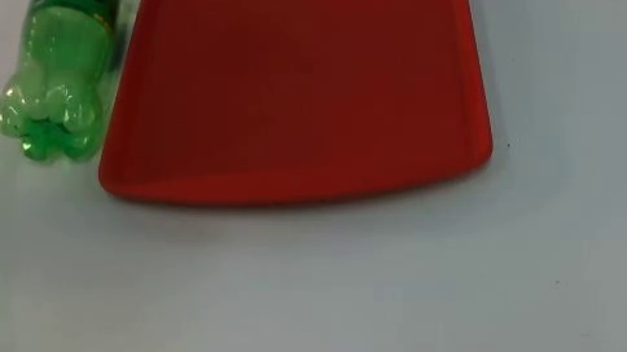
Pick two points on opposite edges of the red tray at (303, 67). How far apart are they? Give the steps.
Real size ≈ 25.5 cm
Opposite edges: (129, 57), (470, 14)
Apparent size = √((470 - 129)² + (57 - 14)²) = 344 px
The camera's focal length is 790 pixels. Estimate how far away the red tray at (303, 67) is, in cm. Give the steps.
Depth = focal length · real size / apparent size = 790 · 25.5 / 344 = 58.6 cm
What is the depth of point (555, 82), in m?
0.567
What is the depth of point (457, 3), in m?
0.619
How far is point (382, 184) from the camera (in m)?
0.484
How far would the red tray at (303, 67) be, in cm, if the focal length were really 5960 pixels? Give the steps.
Depth = focal length · real size / apparent size = 5960 · 25.5 / 344 = 441.8 cm
